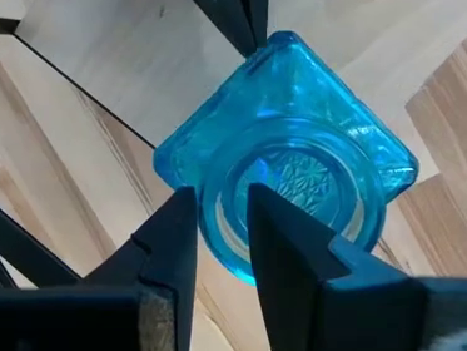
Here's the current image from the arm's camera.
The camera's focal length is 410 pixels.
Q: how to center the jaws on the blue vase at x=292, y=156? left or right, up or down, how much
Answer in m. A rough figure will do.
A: 0.02 m to the right and 0.00 m up should do it.
